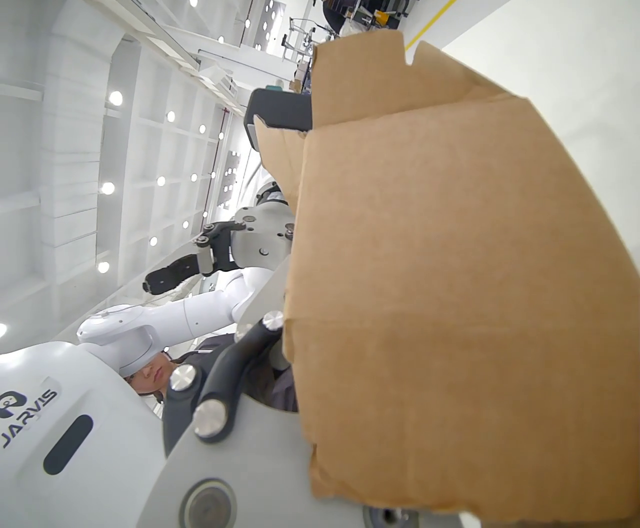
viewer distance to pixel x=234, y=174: 7.1 m
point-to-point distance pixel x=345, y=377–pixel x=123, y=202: 5.9 m
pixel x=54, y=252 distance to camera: 3.6 m
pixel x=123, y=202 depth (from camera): 4.5 m
